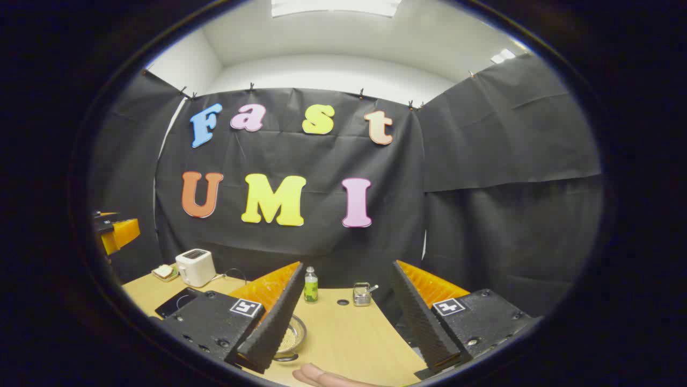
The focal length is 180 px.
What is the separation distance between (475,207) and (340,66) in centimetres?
171.3

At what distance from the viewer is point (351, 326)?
46.1 centimetres

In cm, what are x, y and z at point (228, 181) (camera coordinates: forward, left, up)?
(85.3, 69.0, 10.9)

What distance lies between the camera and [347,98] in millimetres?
1100

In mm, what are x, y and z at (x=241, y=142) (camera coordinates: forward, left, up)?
(902, 656, 395)

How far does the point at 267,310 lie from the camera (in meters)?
0.069

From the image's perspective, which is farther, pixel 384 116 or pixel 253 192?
pixel 384 116

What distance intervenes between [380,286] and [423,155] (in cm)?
101.8

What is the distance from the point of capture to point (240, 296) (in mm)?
75

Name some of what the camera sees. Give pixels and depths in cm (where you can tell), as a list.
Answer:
- pot (289, 338)
- cooktop (174, 303)
- green bottle (311, 285): 60.8 cm
- metal holder (362, 294): 61.6 cm
- white toaster (195, 267)

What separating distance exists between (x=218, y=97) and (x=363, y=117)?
1.139m

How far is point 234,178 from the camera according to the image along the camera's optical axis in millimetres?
869

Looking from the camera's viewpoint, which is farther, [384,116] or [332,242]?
[384,116]

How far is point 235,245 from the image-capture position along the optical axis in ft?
2.653

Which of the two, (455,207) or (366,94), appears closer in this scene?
(455,207)

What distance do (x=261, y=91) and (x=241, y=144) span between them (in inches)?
20.62

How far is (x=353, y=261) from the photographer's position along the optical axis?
3.108 feet

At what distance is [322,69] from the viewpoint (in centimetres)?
117.7
